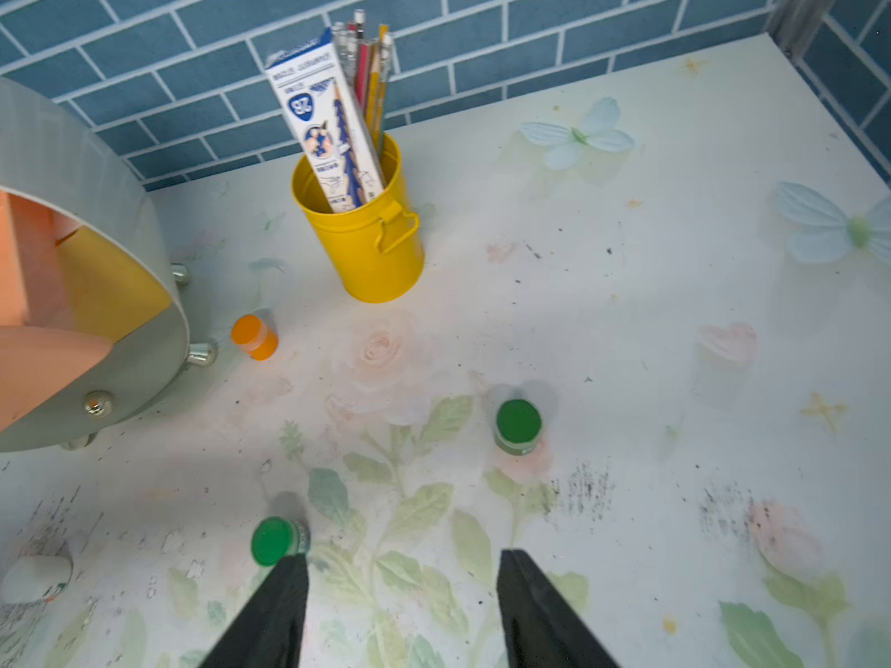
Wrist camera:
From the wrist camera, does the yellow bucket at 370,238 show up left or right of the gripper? To center on the yellow bucket at 370,238, the arm must translate left.
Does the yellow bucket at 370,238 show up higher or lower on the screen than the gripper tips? In the photo, the yellow bucket at 370,238 appears higher than the gripper tips.
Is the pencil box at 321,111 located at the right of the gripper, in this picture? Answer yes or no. no
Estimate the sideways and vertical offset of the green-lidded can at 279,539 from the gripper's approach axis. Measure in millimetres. In the end effector's frame, pointing the fingers straight at the green-lidded can at 279,539 calls for a shift of 85 mm left and 156 mm down.
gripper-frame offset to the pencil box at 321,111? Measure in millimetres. Using the gripper's own axes, the move from the fingertips to the pencil box at 321,111 is 53 mm left, 110 mm up and 247 mm forward.
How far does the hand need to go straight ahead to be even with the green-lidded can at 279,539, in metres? The approach depth from the fingertips to the green-lidded can at 279,539 is about 0.132 m.
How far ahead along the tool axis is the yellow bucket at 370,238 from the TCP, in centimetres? Projected onto the approach axis, the distance from the fingertips to the yellow bucket at 370,238 comes to 26.2 cm.
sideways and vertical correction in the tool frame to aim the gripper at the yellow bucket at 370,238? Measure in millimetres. The sideways and vertical offset from the gripper's axis to the yellow bucket at 370,238 is 21 mm left and 24 mm up.
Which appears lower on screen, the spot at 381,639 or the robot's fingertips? The spot at 381,639 is lower in the shot.
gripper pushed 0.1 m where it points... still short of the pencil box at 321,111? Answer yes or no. yes
